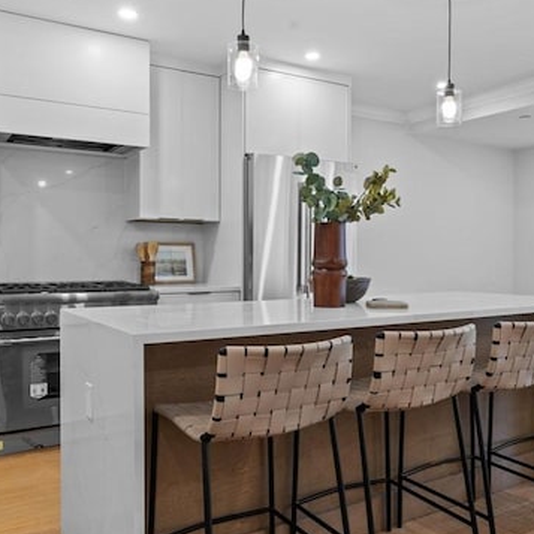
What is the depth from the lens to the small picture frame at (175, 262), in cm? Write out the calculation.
Edges: (175, 242), (175, 283)
Actual size across the view ~ 30.5 cm
Size in pixels = 283 - 242 = 41 px
Focal length ~ 590 px
Distance from the camera = focal length * actual size / size in pixels = 590 * 30.5 / 41 = 438.9 cm
